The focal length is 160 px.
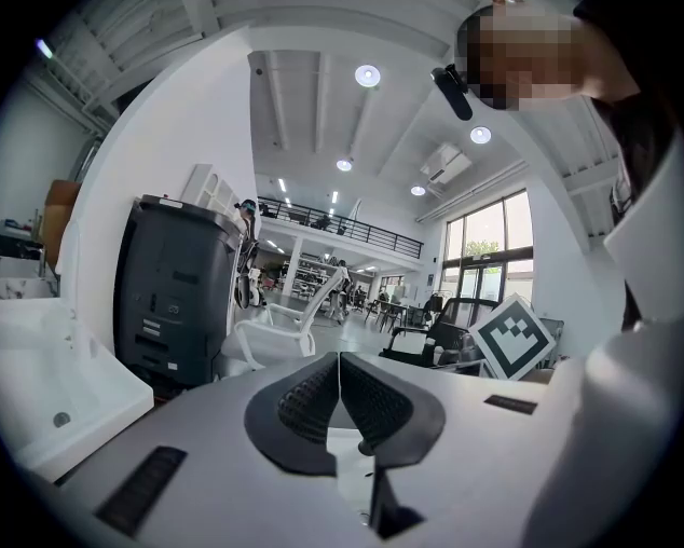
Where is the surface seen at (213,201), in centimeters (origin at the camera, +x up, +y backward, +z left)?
(92.4, -162.9, 162.3)

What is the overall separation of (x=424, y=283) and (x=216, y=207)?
237.17 inches

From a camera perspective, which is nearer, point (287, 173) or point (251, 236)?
point (251, 236)

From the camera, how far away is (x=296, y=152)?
5.018 meters

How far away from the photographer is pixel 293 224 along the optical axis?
17.652 feet

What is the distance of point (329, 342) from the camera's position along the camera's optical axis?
225.9 centimetres

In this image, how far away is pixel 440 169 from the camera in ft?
11.830

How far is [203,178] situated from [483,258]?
6.121 meters

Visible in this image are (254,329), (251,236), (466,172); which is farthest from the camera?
(466,172)

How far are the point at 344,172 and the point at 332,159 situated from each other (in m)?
0.652

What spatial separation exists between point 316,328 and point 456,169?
18.392 ft

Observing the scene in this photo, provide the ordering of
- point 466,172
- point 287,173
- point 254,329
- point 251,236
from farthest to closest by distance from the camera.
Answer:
point 287,173 → point 466,172 → point 251,236 → point 254,329

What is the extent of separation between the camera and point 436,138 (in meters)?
3.519

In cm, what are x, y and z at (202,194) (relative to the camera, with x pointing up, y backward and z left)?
(91.9, -141.4, 160.5)

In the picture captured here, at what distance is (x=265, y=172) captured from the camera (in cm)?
544.4

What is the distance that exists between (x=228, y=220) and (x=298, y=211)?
563.3 centimetres

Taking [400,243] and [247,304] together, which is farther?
[400,243]

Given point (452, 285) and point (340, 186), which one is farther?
point (340, 186)

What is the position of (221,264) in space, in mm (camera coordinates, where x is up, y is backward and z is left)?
(46, -702, 599)

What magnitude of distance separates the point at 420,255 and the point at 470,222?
2189 millimetres

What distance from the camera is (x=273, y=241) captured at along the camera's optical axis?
235.92 inches

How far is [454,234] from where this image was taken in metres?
4.974

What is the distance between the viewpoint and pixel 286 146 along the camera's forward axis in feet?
15.479
